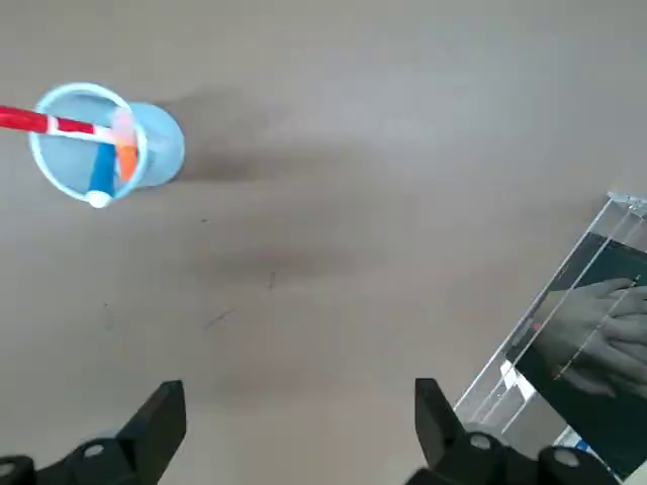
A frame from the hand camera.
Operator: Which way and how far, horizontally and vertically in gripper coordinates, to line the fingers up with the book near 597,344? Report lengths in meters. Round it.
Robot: Right: 0.26 m, down: 0.06 m.
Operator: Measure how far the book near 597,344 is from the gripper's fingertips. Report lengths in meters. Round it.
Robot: About 0.33 m.
